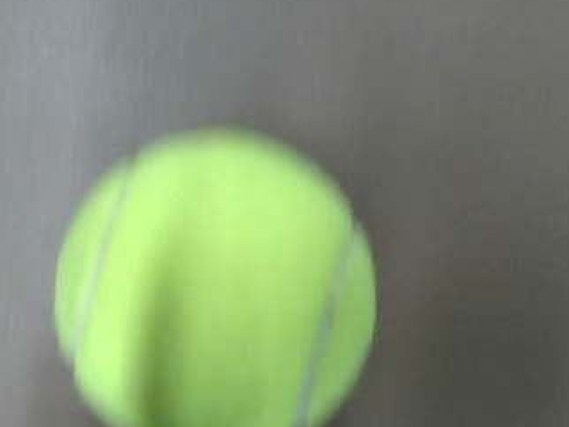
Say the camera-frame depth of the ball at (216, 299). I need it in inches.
5.0 in.
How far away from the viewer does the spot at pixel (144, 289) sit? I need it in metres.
0.127 m.
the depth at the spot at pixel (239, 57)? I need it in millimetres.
171 mm.
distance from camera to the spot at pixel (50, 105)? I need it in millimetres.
166 mm.
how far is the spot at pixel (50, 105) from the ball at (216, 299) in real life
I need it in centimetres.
7.3 cm.
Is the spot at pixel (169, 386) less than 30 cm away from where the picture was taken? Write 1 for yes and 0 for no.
1
